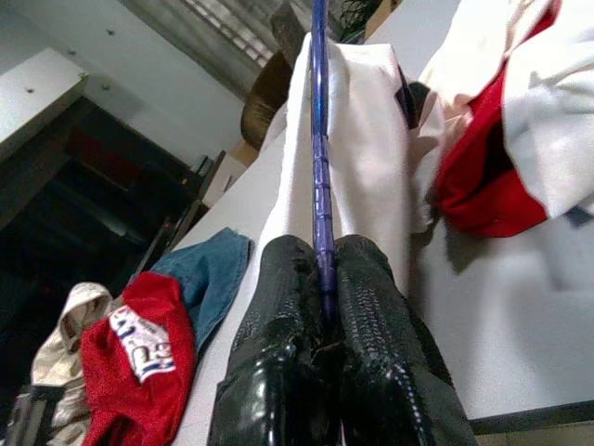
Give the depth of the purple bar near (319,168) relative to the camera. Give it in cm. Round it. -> 11 cm
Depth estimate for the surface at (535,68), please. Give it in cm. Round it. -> 17 cm
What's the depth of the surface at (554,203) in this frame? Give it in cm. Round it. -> 17 cm
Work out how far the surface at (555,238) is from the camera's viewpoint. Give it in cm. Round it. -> 20 cm
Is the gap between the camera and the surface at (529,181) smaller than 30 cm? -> yep
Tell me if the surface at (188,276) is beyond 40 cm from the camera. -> yep
